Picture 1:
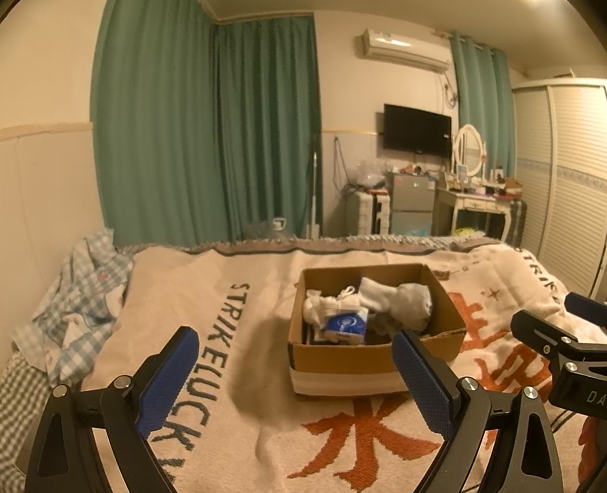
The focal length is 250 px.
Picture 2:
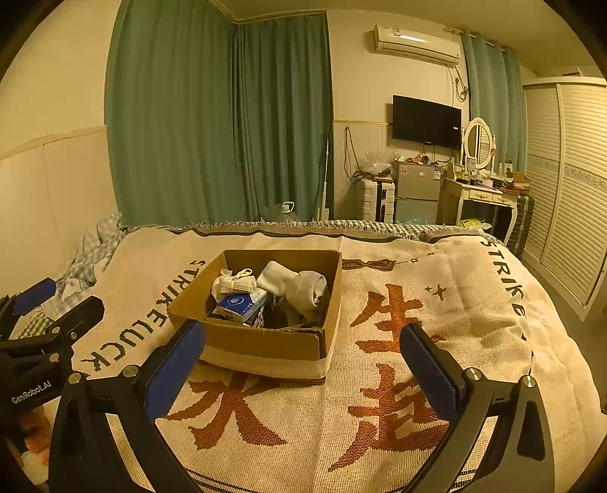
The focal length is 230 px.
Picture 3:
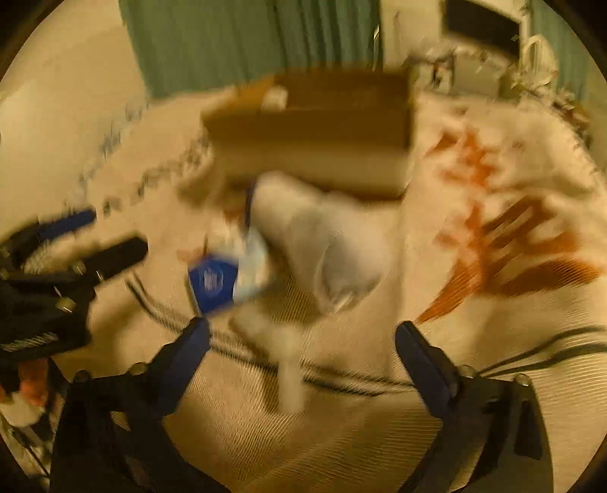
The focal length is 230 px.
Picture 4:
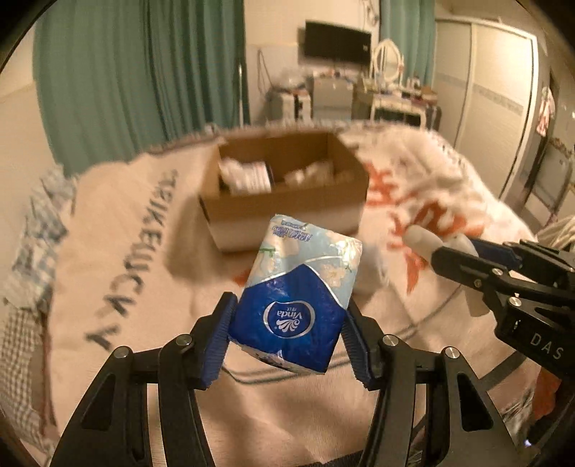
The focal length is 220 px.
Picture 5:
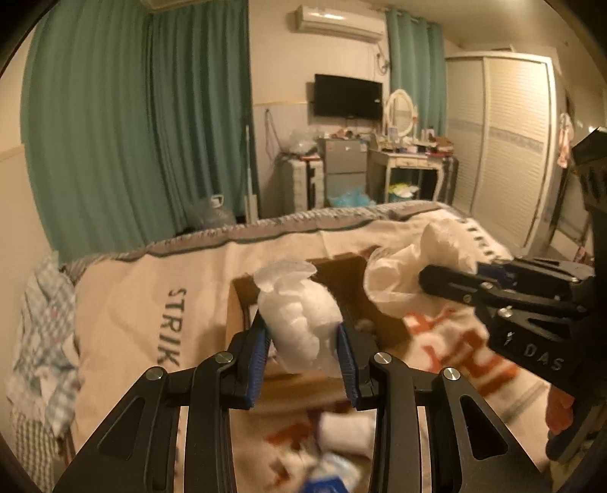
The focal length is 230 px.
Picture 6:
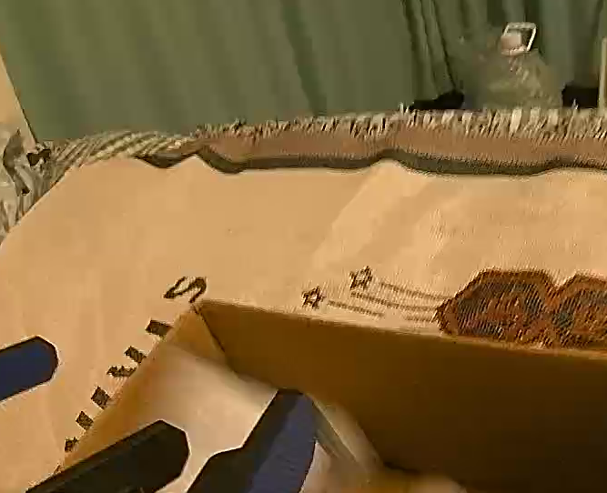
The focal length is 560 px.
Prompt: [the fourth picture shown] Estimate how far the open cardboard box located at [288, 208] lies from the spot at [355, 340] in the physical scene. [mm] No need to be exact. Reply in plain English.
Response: A straight line from the spot at [355, 340] to the open cardboard box located at [288, 208] would be 201 mm long.

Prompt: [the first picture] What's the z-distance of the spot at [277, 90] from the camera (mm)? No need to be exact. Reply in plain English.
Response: Looking through the camera, the spot at [277, 90] is about 1934 mm away.

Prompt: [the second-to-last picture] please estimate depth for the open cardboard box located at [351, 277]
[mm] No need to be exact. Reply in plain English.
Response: The depth of the open cardboard box located at [351, 277] is 391 mm.

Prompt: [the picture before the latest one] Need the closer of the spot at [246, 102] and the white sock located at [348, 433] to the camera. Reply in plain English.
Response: The nearer to the camera, of the spot at [246, 102] and the white sock located at [348, 433], is the white sock located at [348, 433].

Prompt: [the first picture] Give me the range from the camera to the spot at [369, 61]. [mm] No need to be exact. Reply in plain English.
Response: The camera is separated from the spot at [369, 61] by 1823 mm.

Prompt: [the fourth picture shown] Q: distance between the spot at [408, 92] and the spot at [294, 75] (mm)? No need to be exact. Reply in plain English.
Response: The 3D distance between the spot at [408, 92] and the spot at [294, 75] comes to 1231 mm.

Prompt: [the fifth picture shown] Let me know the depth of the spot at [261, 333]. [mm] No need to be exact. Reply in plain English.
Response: The camera is separated from the spot at [261, 333] by 92 mm.

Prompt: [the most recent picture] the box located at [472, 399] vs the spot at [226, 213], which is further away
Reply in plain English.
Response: Measured from the camera, the farther of the box located at [472, 399] and the spot at [226, 213] is the spot at [226, 213].

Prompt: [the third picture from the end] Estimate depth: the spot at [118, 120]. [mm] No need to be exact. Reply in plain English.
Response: Along the camera's viewing axis, the spot at [118, 120] is 953 mm out.

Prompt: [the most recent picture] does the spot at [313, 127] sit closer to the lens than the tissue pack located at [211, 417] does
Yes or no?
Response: no

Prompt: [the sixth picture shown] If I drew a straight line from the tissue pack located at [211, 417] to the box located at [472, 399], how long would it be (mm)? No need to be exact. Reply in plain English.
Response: Measured in 3D, the distance from the tissue pack located at [211, 417] to the box located at [472, 399] is 120 mm.

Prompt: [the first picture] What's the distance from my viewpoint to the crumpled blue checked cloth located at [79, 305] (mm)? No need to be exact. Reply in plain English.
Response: The crumpled blue checked cloth located at [79, 305] appears at a camera distance of 316 mm.

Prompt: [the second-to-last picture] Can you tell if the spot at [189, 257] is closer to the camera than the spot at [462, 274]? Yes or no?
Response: no

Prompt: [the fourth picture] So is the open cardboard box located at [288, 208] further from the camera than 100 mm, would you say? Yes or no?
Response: yes

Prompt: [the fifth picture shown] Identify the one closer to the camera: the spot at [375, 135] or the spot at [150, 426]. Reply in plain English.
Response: Between the spot at [150, 426] and the spot at [375, 135], the nearer to the camera turns out to be the spot at [150, 426].

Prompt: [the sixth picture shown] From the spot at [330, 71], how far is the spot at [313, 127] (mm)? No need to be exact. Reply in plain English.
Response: Measured point to point, the spot at [330, 71] and the spot at [313, 127] are 1173 mm apart.

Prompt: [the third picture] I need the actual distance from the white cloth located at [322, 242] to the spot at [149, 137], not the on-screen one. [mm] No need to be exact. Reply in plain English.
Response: The white cloth located at [322, 242] and the spot at [149, 137] sit about 433 mm from each other.

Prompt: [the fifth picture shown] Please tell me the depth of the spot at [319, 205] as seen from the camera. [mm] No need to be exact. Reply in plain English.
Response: Looking through the camera, the spot at [319, 205] is about 1931 mm away.

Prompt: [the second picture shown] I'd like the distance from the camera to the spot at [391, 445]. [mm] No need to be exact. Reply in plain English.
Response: The depth of the spot at [391, 445] is 177 mm.

